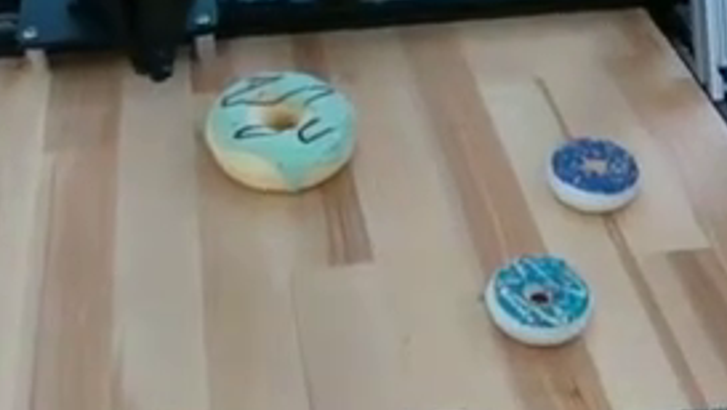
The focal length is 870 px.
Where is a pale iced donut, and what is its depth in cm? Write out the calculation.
Position in the image: (283, 123)
Edge pixels: (206, 131), (352, 131)
Span in pixels = 352 - 206 = 146 px
Real span: about 8.0 cm
Depth = focal length * real span / span in pixels = 870 * 8.0 / 146 = 47.7 cm
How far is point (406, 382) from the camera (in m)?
0.393
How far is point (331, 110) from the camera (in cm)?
47.8
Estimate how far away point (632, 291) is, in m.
0.431
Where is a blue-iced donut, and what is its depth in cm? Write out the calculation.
Position in the image: (539, 296)
Edge pixels: (485, 300), (589, 300)
Span in pixels = 589 - 485 = 104 px
Real span: about 4.8 cm
Depth = focal length * real span / span in pixels = 870 * 4.8 / 104 = 40.2 cm
